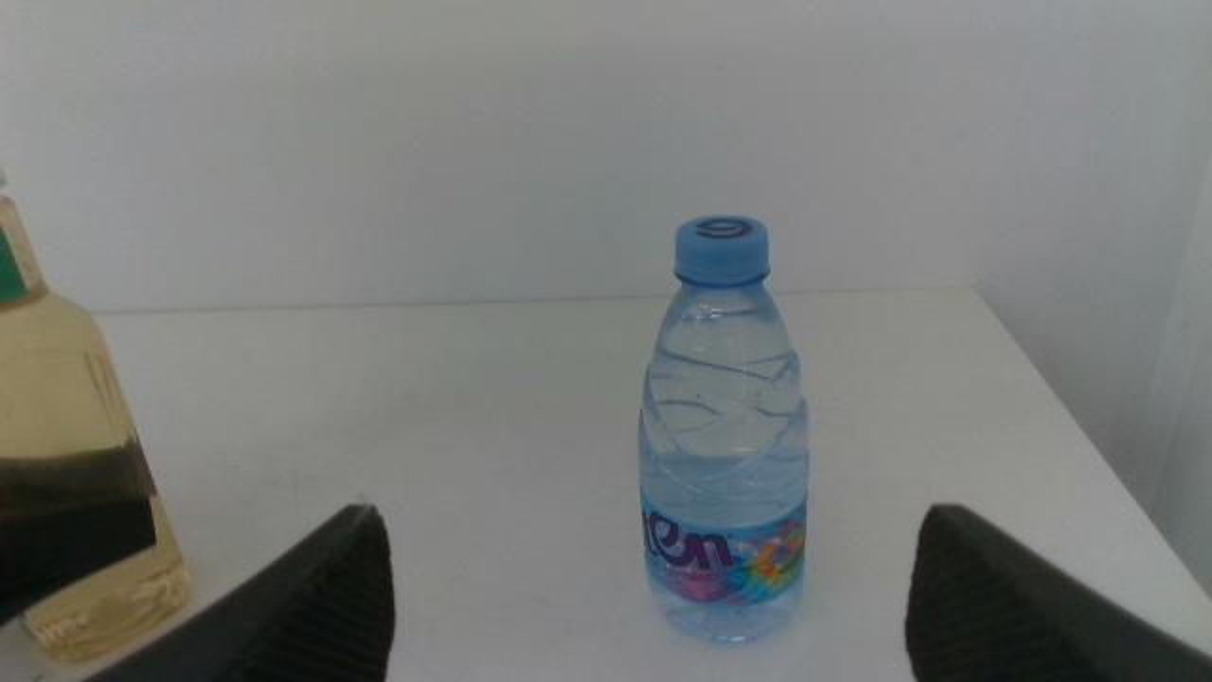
Q1. real length of the bottle at pixel (726,408)? Measure in millimeters.
A1. 163mm

Q2. How much is the width of the bottle at pixel (726,408)? Measure in millimeters.
A2. 60mm

